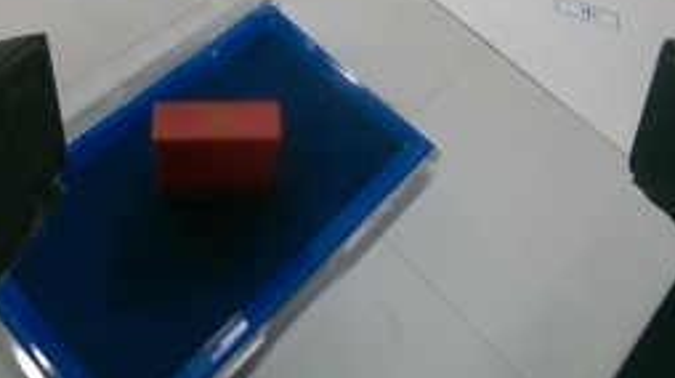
Depth estimate for the red block, please.
(A) 150 mm (B) 83 mm (C) 490 mm (D) 271 mm
Answer: A
What's the grasp width for the red block?
(A) 19 mm (B) 32 mm
Answer: B
So how far is the red block at (216,139) from the blue tray at (150,280)?
(A) 50 mm (B) 75 mm
Answer: A
